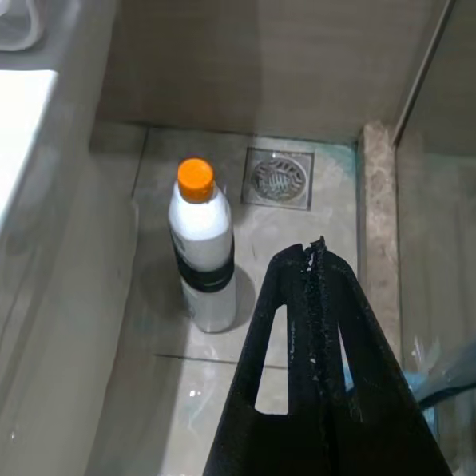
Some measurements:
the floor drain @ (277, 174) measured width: 9.7 cm
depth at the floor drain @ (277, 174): 77.5 cm
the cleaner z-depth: 45.4 cm
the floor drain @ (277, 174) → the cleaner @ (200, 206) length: 34.6 cm
